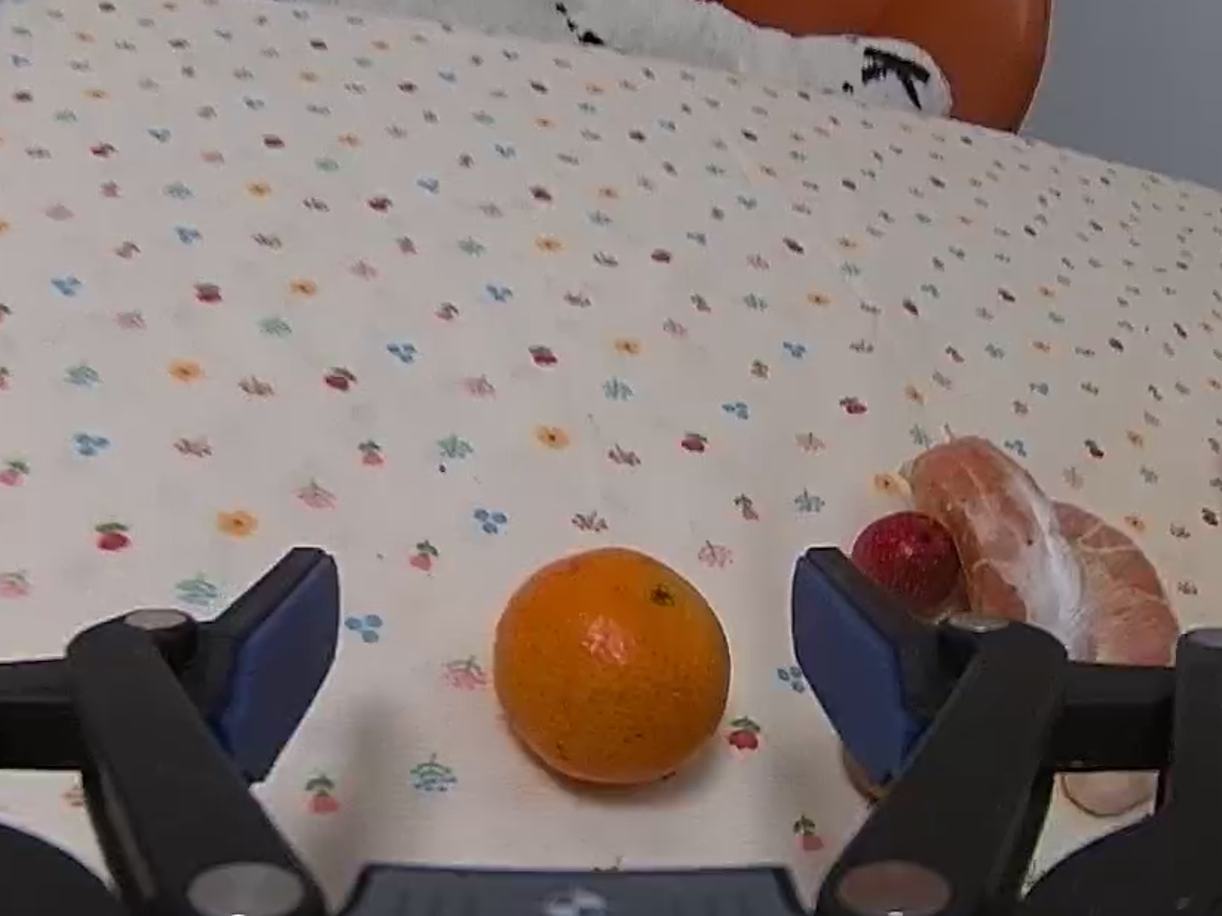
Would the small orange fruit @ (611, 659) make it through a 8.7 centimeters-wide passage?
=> Yes.
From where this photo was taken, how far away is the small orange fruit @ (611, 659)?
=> That's 17.6 centimeters.
